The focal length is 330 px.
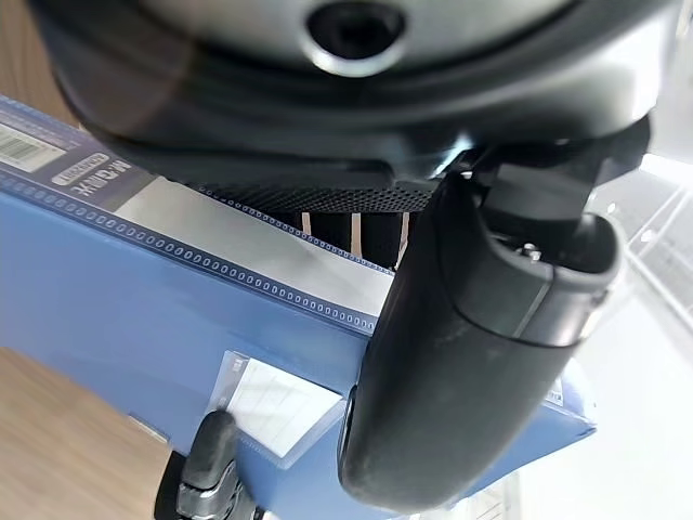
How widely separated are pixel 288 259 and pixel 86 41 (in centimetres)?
6.9

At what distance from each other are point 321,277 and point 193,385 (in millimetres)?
77

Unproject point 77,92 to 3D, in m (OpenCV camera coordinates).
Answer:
(-0.042, -0.027, 0.049)

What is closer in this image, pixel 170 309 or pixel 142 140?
pixel 142 140

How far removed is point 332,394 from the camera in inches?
4.52

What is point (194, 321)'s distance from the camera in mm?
107

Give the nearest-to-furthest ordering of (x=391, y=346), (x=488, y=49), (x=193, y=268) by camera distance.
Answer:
(x=488, y=49) → (x=391, y=346) → (x=193, y=268)

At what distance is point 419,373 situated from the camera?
0.07m

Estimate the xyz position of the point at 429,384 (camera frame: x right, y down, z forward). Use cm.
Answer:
(1.4, 2.3, 6.7)

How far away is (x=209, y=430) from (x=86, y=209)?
10.4 cm

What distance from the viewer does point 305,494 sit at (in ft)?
0.57

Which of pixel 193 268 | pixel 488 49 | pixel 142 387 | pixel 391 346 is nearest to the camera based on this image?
pixel 488 49

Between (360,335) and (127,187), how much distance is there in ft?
0.29

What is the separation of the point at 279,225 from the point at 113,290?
2.20 inches

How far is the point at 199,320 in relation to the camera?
106 mm

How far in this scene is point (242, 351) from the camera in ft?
0.36

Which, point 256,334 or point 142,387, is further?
point 142,387

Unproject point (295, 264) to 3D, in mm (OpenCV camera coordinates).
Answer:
(-21, -2, 105)

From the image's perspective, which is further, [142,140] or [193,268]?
[193,268]

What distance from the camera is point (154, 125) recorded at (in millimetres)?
50

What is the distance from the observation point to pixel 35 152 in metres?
0.10

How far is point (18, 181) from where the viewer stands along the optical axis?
95 millimetres
